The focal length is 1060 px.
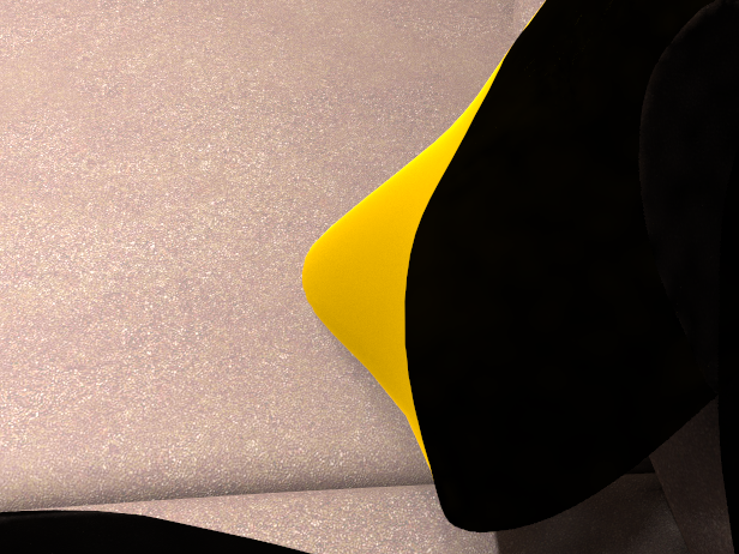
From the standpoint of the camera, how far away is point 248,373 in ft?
3.23

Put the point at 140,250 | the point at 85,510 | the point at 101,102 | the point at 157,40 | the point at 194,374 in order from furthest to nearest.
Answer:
the point at 157,40
the point at 101,102
the point at 140,250
the point at 194,374
the point at 85,510

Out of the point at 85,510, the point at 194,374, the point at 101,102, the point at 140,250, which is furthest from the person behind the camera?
the point at 101,102

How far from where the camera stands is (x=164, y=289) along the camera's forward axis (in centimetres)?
103

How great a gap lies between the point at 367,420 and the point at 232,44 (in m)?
0.53

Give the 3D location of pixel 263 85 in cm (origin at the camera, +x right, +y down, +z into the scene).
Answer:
(-12, -22, 123)

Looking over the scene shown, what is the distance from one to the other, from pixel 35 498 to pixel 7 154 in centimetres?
38

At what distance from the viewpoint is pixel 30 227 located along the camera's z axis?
1.06 meters

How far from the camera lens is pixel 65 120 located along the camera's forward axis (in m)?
1.15

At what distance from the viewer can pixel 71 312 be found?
100 cm

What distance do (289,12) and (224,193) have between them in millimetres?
341

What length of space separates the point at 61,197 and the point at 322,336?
30 centimetres

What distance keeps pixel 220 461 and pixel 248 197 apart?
0.30m

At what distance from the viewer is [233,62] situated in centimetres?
125

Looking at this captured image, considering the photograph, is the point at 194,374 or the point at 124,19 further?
the point at 124,19

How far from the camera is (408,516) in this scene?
3.02 ft

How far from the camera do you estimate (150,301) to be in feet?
3.33

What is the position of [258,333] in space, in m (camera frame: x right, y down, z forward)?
(-0.10, 0.05, 1.01)

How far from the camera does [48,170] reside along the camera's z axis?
43.5 inches

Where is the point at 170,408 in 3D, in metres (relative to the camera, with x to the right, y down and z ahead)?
(-0.17, 0.11, 0.95)

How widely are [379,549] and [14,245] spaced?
457 millimetres

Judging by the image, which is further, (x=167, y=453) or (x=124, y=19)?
(x=124, y=19)

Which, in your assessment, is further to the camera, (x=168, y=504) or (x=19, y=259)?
(x=19, y=259)
